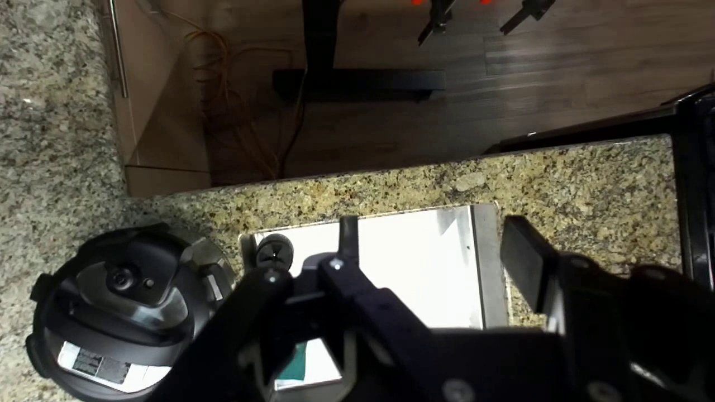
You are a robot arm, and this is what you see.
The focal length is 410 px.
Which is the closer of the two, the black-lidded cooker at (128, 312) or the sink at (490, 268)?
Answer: The black-lidded cooker is the nearer one.
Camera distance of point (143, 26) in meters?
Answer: About 1.006 m.
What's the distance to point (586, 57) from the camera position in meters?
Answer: Maybe 1.688 m.
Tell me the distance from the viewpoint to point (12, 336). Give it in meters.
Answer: 0.735 m.
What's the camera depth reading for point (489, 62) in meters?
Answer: 1.646 m from the camera.
